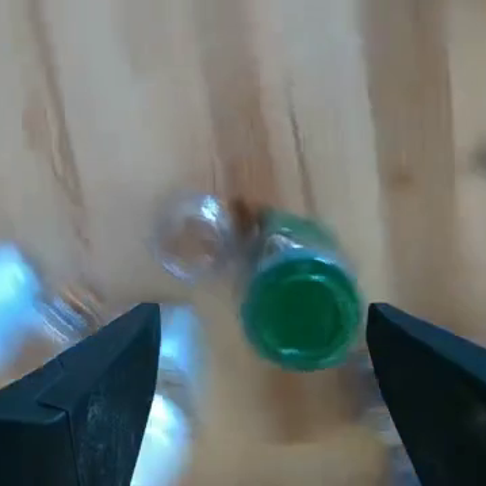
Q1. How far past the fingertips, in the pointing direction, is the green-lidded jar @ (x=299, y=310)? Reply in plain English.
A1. Around 0.040 metres forward.

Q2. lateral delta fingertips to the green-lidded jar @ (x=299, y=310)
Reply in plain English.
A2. Probably 0.016 metres to the right.

